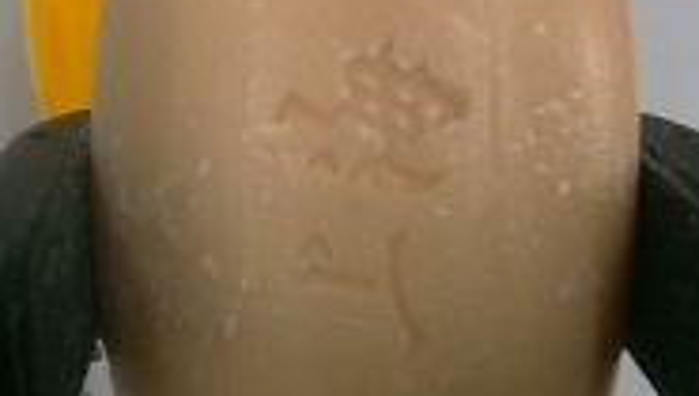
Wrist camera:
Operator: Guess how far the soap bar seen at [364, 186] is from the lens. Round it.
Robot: about 8 centimeters
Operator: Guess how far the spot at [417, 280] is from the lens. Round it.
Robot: about 8 centimeters
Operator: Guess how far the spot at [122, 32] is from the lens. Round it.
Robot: about 8 centimeters
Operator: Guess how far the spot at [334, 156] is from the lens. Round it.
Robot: about 8 centimeters
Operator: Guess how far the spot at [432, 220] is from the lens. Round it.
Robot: about 8 centimeters
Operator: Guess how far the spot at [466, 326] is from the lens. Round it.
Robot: about 8 centimeters
